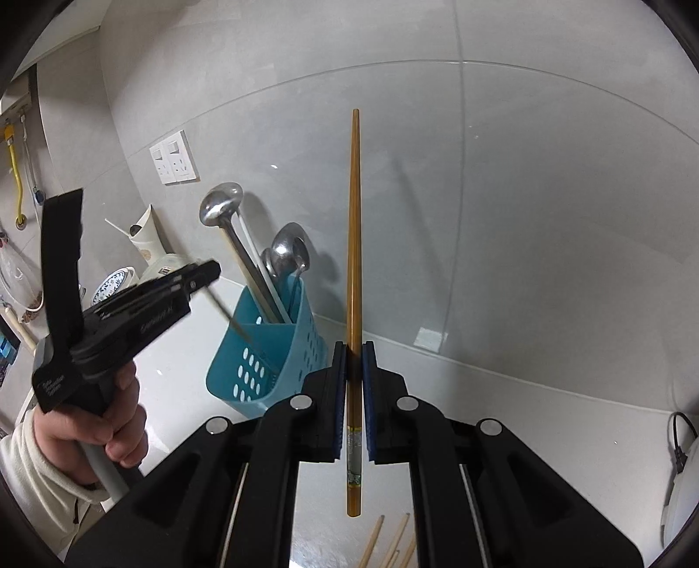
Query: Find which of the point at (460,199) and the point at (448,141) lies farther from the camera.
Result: It's the point at (460,199).
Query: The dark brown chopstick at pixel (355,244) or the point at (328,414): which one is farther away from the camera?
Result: The dark brown chopstick at pixel (355,244), it's more distant.
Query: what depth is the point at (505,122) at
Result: I'd say 138 millimetres.
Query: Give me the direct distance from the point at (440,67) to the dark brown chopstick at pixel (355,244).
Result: About 141 millimetres, straight-line.
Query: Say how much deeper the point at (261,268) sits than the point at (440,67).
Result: The point at (261,268) sits 166 millimetres further back.
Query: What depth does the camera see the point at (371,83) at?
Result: Around 164 millimetres.
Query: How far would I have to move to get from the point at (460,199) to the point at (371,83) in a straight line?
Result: Somewhere around 115 millimetres.
